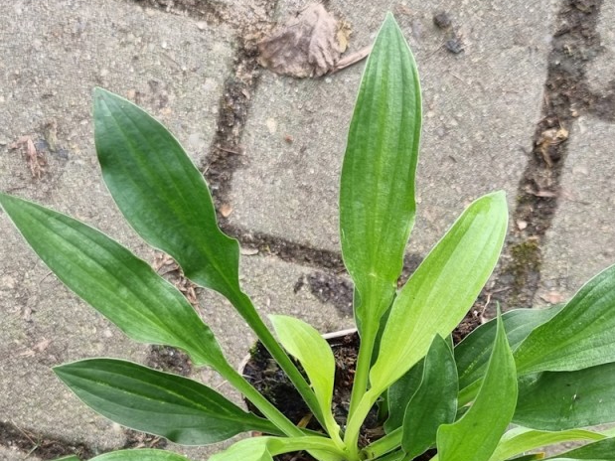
[request] What depth does the camera see the fallen plant debris located at column 309, row 45 at? Use centimeters.
[reply] 49.4 centimeters or so.
[request] Which of these is closer to the viewer: the spot at column 38, row 52 or the spot at column 593, row 391?
[reply] The spot at column 593, row 391 is in front.
[request] Depth ordering question: the spot at column 65, row 234 in front of the spot at column 300, row 253 relative to the camera? (yes/no)
[reply] Yes.
[request] The spot at column 38, row 52 and the fallen plant debris located at column 309, row 45: distance? Use centimeters.
[reply] Straight line: 11.1 centimeters.
